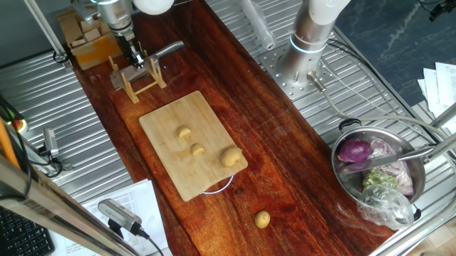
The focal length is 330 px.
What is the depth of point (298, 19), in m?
1.011
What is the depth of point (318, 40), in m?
1.032
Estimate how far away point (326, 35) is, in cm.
102.9
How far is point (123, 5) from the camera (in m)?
0.872
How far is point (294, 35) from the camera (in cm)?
106.7
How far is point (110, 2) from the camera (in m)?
0.843
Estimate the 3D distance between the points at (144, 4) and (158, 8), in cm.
3.5
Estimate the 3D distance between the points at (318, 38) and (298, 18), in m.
0.086
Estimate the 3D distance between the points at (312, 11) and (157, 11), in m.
0.437
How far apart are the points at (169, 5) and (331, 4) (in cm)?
44.1
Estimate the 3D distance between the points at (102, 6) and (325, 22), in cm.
62.2
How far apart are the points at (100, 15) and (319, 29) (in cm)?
63.0
